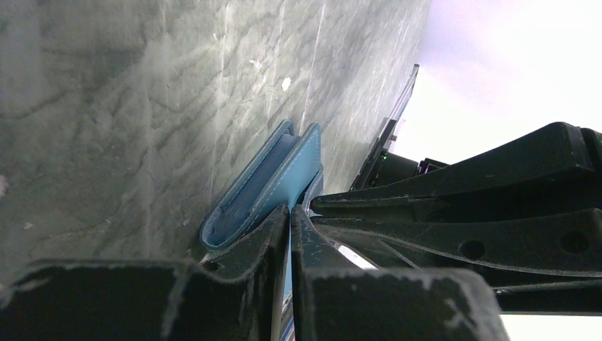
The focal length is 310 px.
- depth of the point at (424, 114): 71cm
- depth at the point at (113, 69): 7cm
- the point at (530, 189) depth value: 13cm
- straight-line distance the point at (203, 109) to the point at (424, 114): 70cm
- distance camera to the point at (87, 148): 7cm
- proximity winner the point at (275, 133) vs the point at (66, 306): the point at (66, 306)
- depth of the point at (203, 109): 10cm
